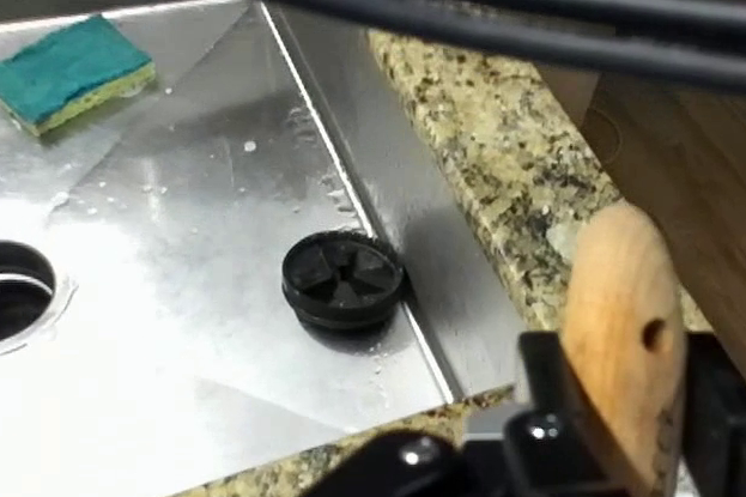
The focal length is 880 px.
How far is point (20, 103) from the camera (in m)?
0.665
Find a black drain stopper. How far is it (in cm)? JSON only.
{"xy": [343, 271], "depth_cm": 62.0}
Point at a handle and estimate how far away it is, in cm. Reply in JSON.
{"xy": [624, 331], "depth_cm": 15.5}
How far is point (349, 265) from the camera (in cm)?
62.5
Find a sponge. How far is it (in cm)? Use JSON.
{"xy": [82, 67], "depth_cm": 69.4}
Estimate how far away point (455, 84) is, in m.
0.548
